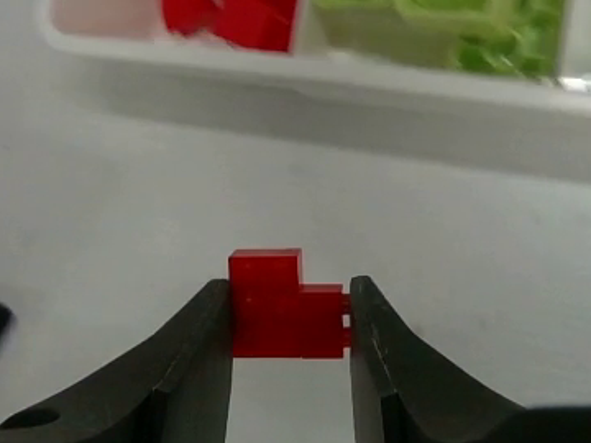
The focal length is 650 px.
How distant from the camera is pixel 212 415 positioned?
10.7 cm

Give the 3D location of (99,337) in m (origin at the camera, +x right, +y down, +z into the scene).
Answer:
(-0.086, 0.051, 0.288)

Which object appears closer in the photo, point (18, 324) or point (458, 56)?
point (458, 56)

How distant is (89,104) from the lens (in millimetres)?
294

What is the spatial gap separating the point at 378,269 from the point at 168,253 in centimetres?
9.1

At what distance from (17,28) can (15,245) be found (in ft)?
0.336

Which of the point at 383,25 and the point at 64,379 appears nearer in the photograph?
the point at 383,25

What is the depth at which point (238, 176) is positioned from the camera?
0.270 meters

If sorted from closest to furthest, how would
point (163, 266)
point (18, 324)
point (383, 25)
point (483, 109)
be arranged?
point (483, 109) < point (383, 25) < point (163, 266) < point (18, 324)

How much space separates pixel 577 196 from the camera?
229 mm

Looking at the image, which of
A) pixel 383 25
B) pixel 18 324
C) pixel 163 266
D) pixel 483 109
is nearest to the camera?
pixel 483 109

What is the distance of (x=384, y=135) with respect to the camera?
0.251 m

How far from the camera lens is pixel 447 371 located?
0.297 feet

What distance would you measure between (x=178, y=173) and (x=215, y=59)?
83 millimetres

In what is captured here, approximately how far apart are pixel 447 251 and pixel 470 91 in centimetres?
7.9

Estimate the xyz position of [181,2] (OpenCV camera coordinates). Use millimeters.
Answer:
(-45, -87, 258)

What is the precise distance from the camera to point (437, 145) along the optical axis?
0.245 metres

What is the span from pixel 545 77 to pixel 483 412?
162mm

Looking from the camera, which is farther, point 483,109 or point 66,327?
point 66,327

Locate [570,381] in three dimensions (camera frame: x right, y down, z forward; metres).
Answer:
(0.098, 0.057, 0.228)

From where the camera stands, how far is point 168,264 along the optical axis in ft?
0.914

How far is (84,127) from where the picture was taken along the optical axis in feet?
0.965

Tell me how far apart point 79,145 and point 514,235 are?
191 millimetres
